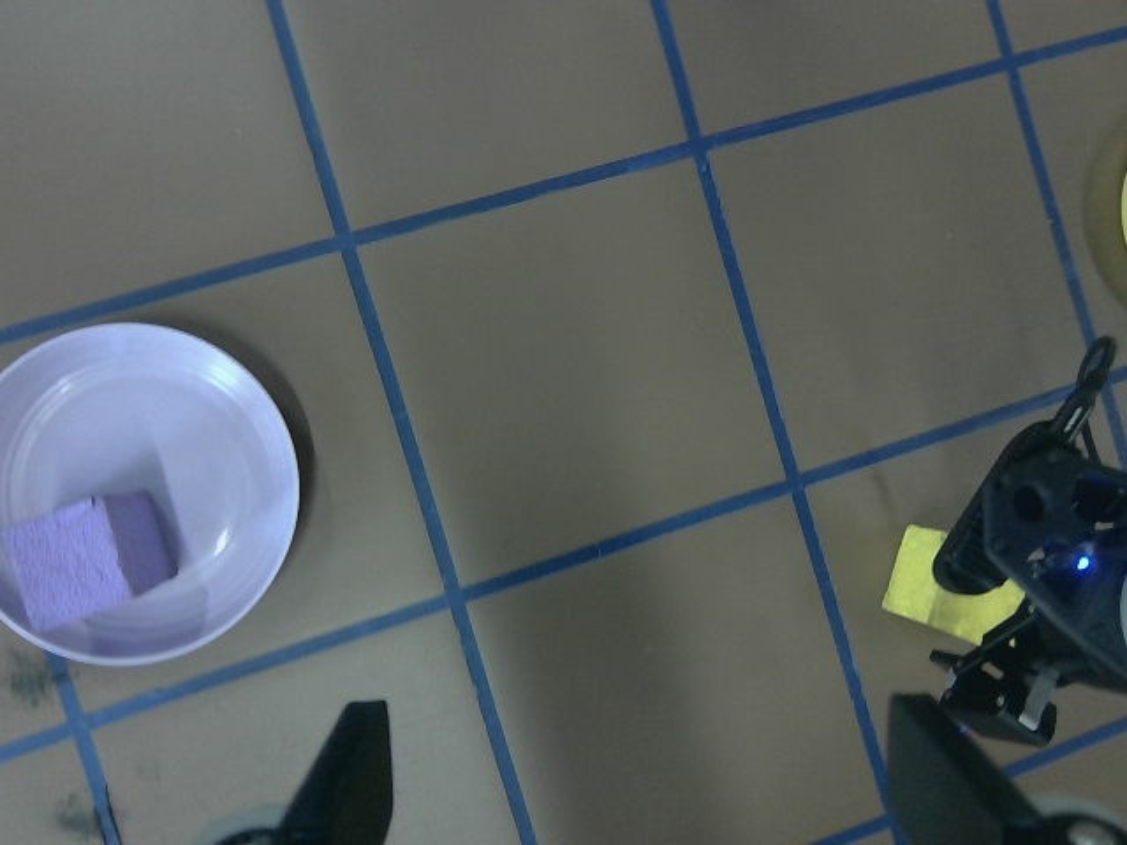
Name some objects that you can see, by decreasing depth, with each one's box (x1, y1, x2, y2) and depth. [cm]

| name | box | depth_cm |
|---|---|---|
| yellow sponge | [882, 525, 1023, 644] | 55.3 |
| white plate | [0, 324, 299, 665] | 50.6 |
| purple block | [2, 493, 176, 632] | 44.1 |

